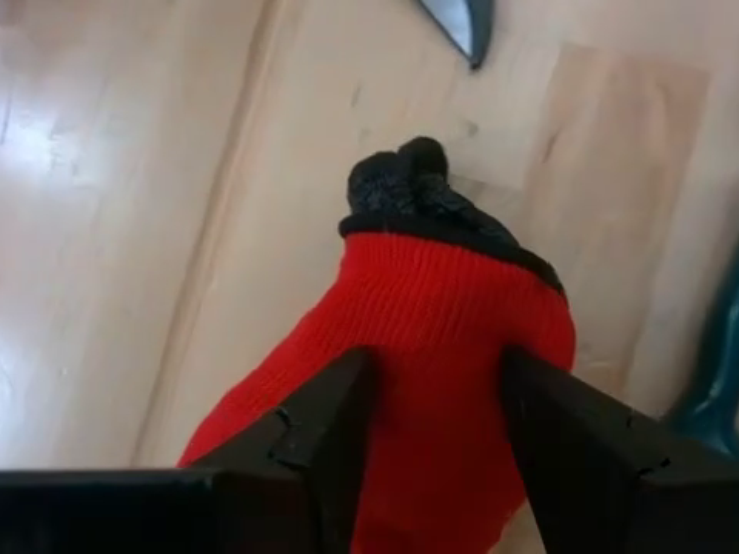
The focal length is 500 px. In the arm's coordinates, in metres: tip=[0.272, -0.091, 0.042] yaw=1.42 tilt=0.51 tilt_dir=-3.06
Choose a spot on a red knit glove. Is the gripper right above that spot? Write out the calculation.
Red knit glove: at (425, 362)
Where the gripper would land: (438, 368)
Error right in the image ≈ -0.002 m
Error up in the image ≈ 0.001 m
Image right, in the arm's axes = (cos(yaw), sin(yaw)) = (cos(1.42), sin(1.42)) = (0.150, 0.989)
Image up, in the arm's axes = (-sin(yaw), cos(yaw)) = (-0.989, 0.150)
Move = error right * image right + error up * image up = -0.002 * (0.150, 0.989) + 0.001 * (-0.989, 0.150) = (-0.001, -0.002) m
New position = tip + move = (0.272, -0.091) + (-0.001, -0.002) = (0.271, -0.093) m
Length of the move = sqrt((-0.001)^2 + (-0.002)^2) = 0.002 m
Lined up (within 0.02 m)? 0.002 < 0.02, so yes
